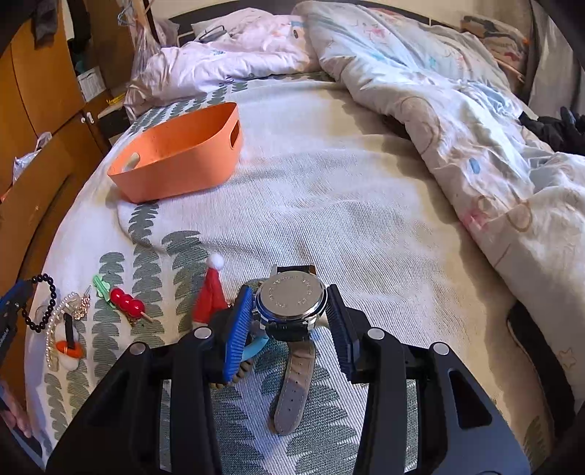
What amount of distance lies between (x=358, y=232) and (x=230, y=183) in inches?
6.50

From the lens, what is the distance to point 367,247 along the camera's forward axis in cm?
20.2

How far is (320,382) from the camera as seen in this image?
4.95 inches

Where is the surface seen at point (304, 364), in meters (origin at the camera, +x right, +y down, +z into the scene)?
(0.011, 0.087, 0.134)

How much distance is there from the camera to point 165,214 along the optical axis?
0.254 m

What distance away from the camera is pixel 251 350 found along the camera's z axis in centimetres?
13.7

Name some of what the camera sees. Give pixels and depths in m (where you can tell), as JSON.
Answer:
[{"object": "bracelet", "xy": [42, 303]}, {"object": "rumpled duvet", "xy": [457, 106], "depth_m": 0.227}, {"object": "brown strap", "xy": [294, 387], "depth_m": 0.125}, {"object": "steel watch", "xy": [291, 298], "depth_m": 0.110}, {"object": "Santa-hat hair tie", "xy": [210, 292]}]

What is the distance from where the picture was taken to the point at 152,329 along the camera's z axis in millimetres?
173

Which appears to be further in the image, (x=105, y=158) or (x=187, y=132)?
(x=105, y=158)

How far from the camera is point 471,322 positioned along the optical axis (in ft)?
0.469

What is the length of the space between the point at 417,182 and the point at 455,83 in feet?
2.005

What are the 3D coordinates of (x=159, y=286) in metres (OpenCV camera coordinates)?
(-0.133, 0.053, 0.202)

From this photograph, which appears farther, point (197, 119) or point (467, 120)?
point (197, 119)

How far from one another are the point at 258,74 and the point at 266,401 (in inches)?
30.01

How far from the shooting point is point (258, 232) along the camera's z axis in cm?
21.2

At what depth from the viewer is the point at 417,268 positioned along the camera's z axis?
0.182 meters

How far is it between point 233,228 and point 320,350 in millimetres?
138

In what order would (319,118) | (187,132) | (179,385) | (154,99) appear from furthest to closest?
(154,99)
(319,118)
(187,132)
(179,385)
